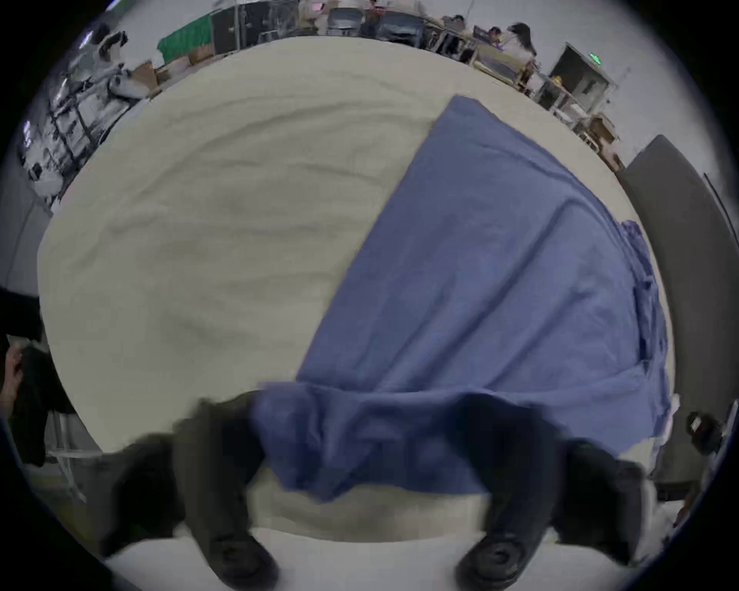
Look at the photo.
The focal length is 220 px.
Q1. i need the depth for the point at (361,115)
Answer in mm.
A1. 195 mm.

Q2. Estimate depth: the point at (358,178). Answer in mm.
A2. Looks like 201 mm.

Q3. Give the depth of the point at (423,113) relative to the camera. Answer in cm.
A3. The point at (423,113) sits about 20.4 cm away.

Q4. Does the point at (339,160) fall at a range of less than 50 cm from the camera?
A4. Yep.

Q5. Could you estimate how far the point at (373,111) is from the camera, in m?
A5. I'd estimate 0.194 m.

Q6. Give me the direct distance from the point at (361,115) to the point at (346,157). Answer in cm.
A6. roughly 6.4 cm

